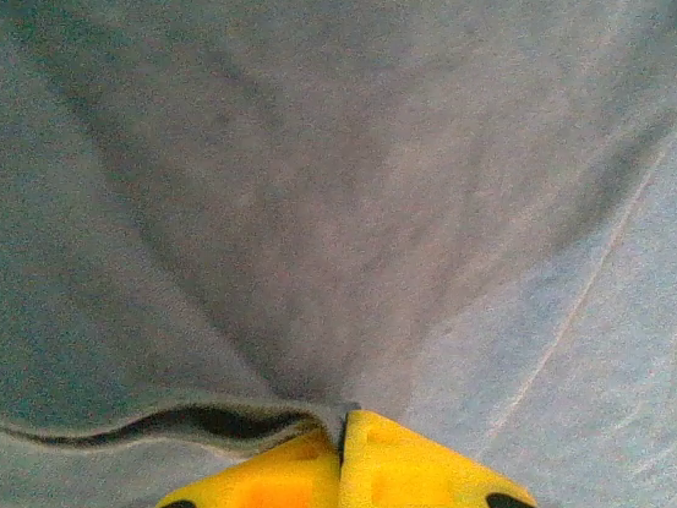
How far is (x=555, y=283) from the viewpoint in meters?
0.16

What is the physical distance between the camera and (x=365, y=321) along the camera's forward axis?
0.14 metres

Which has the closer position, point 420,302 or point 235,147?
point 235,147

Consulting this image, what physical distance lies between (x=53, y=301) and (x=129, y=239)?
2.2cm

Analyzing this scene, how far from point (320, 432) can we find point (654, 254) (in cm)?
14.7

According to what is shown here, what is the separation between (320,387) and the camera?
0.14 m

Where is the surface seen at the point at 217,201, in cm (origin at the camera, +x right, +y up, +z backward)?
(-2.8, 1.2, -11.3)

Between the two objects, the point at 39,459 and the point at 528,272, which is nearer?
the point at 39,459

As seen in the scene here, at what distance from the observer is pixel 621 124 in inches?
5.70

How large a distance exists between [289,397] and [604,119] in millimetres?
123

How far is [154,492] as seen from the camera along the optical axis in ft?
0.35

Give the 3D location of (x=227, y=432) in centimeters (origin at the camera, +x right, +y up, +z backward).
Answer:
(-2.5, -4.0, -10.6)

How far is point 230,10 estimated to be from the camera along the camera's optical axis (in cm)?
10.0

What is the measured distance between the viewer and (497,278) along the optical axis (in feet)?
0.49

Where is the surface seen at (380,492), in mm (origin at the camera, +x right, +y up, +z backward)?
(6, -35, -70)

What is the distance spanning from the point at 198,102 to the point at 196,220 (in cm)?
2.7

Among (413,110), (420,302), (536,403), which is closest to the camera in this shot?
(413,110)

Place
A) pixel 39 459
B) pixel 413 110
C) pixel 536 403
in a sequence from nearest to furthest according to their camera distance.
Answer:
pixel 39 459 < pixel 413 110 < pixel 536 403

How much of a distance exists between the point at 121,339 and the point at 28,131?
5.1 cm

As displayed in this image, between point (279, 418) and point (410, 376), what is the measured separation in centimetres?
5.7

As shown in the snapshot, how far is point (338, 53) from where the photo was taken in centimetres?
11.0

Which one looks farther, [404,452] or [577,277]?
[577,277]

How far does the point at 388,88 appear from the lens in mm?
117
